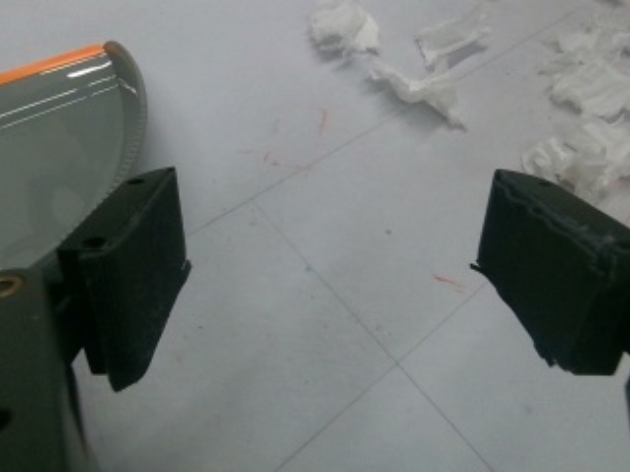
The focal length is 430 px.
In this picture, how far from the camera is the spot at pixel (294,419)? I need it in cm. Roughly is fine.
14 centimetres
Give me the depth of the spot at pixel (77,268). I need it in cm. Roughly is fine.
7 centimetres
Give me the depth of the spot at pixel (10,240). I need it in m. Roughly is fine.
0.17 metres
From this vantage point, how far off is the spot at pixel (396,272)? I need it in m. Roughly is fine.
0.18 metres
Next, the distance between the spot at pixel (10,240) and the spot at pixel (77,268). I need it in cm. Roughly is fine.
13 centimetres
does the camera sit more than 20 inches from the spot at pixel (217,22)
no
